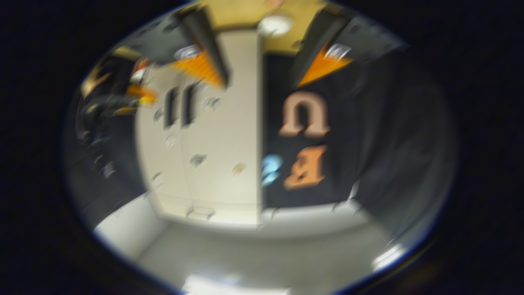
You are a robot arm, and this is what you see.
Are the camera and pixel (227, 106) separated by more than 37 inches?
No.

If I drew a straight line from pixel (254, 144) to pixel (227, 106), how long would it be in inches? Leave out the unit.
6.3

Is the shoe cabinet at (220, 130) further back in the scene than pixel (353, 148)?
No.

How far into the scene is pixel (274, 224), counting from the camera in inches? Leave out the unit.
64.1

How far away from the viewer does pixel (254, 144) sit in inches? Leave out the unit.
16.3

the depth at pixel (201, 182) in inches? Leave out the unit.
17.0

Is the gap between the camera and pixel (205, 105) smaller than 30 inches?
Yes.

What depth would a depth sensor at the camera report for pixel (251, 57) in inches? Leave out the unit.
14.2

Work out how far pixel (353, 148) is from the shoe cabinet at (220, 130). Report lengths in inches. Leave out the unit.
35.4

